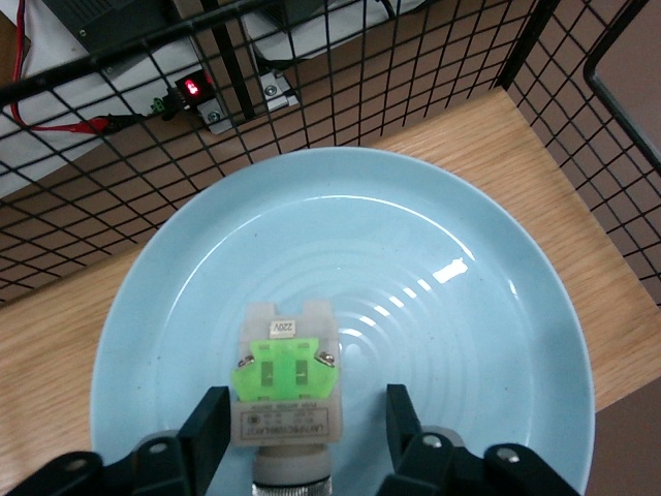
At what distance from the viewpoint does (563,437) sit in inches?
5.90

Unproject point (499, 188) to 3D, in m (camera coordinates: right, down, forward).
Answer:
(0.080, -0.031, 0.193)

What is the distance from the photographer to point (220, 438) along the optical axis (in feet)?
0.482

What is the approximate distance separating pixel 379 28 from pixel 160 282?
1.218ft

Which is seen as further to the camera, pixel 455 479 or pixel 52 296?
pixel 52 296

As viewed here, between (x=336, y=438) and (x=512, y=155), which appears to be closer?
(x=336, y=438)

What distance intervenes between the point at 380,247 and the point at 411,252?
0.014 metres

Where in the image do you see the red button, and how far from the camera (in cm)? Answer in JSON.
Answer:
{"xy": [284, 383], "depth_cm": 13.6}

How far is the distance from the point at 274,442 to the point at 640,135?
0.178 metres

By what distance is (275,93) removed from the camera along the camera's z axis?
1.295 feet

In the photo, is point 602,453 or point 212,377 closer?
point 212,377

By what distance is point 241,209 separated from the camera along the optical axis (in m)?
0.176

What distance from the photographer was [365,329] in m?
0.169

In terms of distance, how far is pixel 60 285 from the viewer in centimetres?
17.9

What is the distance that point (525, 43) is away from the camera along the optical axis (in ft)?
0.612

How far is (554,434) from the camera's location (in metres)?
0.152

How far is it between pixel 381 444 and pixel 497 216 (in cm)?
10.6

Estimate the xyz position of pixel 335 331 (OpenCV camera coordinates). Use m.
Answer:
(0.001, 0.029, 0.150)
